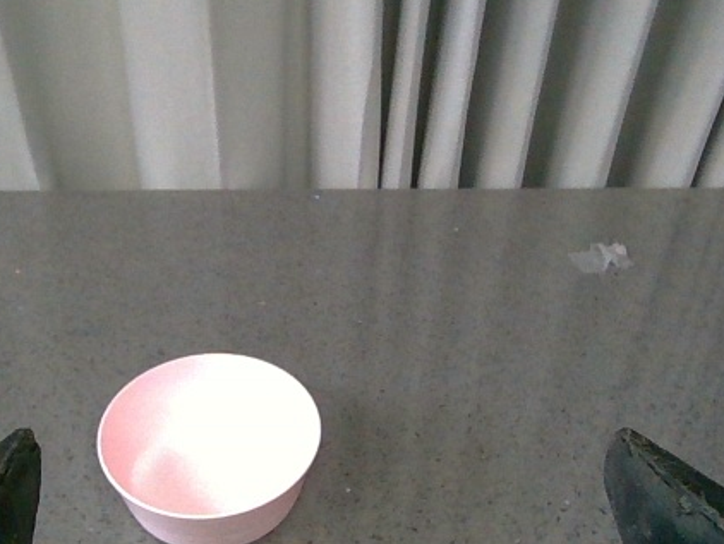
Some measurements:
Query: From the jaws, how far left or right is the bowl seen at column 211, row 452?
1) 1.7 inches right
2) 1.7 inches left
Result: 2
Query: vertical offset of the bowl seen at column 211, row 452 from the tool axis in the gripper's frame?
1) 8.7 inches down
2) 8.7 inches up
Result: 1
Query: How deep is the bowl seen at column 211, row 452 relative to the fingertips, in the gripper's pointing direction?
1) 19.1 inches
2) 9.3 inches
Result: 2
